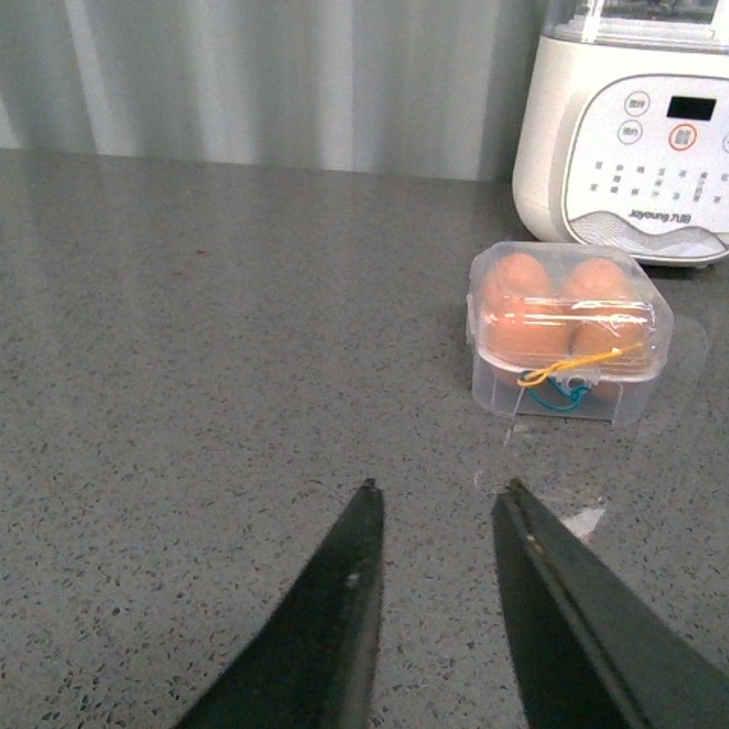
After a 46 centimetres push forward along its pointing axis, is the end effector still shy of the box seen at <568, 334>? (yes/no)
No.

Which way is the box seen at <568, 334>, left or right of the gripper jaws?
The box seen at <568, 334>? right.

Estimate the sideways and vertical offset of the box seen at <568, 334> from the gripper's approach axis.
Go 8.8 centimetres right and 6.9 centimetres down.

